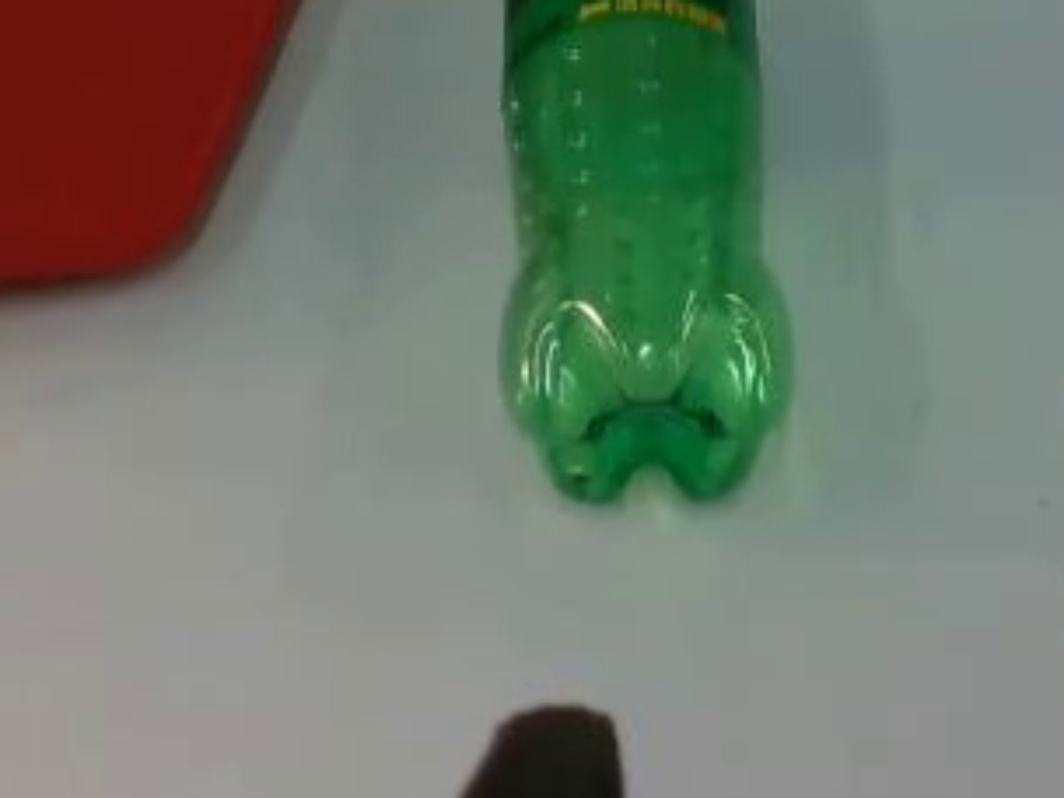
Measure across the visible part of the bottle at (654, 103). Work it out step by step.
True span ≈ 5.8 cm
Endpoints: (505, 103), (761, 103)
Apparent span = 761 - 505 = 256 px
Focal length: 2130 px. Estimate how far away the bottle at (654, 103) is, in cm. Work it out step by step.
Depth = focal length * true span / apparent span = 2130 * 5.8 / 256 = 48.3 cm
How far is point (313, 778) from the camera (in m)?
0.42
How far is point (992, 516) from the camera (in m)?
0.46
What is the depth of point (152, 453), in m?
0.48
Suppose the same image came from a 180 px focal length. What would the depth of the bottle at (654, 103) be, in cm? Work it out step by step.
Depth = focal length * true span / apparent span = 180 * 5.8 / 256 = 4.1 cm
